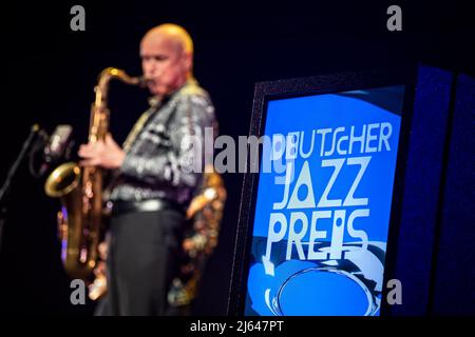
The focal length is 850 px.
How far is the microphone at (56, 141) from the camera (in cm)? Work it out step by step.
Edges: (61, 124), (51, 163)
Actual size across the line of sight ≈ 19.1 cm
Apparent size = sqrt((61 - 51)^2 + (163 - 124)^2) = 40 px
Distance = focal length * actual size / apparent size = 850 * 19.1 / 40 = 405.9 cm
